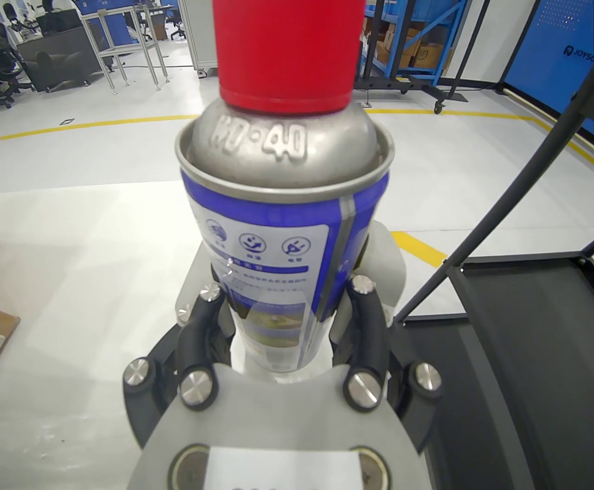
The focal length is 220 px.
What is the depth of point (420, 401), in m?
0.061
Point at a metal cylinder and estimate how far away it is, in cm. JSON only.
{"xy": [285, 194], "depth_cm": 5.1}
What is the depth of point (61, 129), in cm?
202.3
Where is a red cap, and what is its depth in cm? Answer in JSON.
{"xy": [285, 56], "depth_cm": 4.4}
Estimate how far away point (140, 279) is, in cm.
22.4
